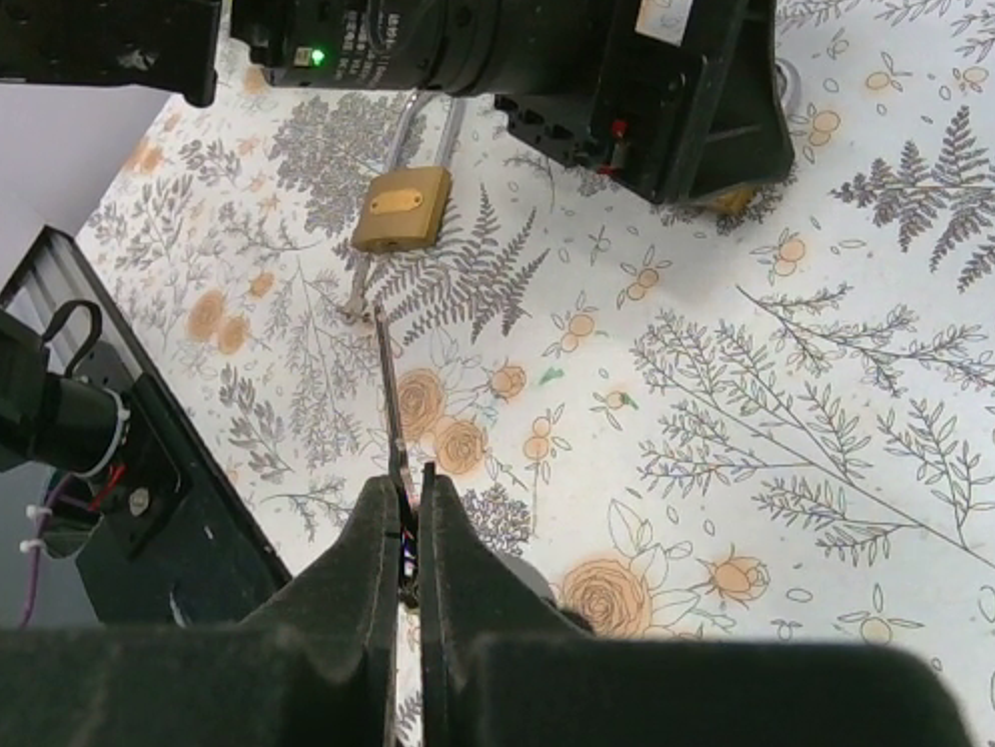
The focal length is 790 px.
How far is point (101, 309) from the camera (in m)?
0.653
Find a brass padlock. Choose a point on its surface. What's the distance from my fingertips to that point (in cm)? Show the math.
Where the fingertips would meet: pixel (413, 492), depth ≈ 14.9 cm
Brass padlock: pixel (405, 203), depth ≈ 44.8 cm
Ahead = object depth - fingertip depth = 44.8 - 14.9 = 29.9 cm
Right of the fingertips ≈ -0.8 cm
Down from the fingertips ≈ -12.6 cm
Straight-line distance = √(ahead² + right² + down²) = √(29.9² + (-0.8)² + (-12.6)²) = 32.5 cm
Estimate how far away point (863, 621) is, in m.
0.261
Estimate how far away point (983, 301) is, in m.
0.271
